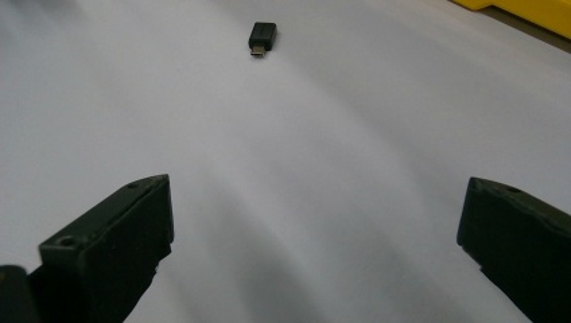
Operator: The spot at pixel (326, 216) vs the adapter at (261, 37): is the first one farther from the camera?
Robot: no
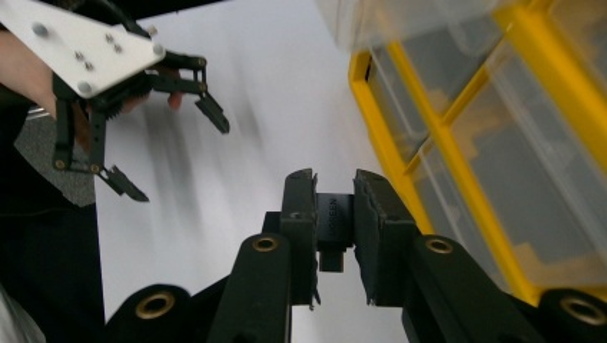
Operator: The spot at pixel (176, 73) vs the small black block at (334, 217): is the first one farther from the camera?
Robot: yes
